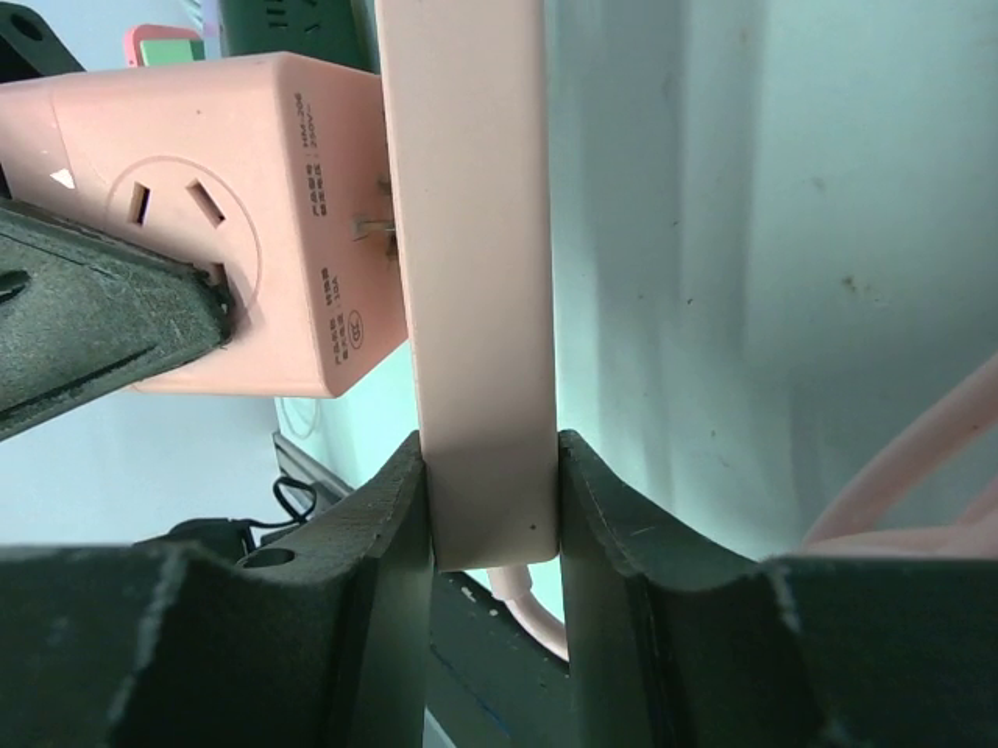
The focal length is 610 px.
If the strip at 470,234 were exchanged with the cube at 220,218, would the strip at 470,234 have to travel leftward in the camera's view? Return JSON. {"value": "yes"}
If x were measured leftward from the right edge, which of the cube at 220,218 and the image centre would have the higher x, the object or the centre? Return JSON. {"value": "the object"}
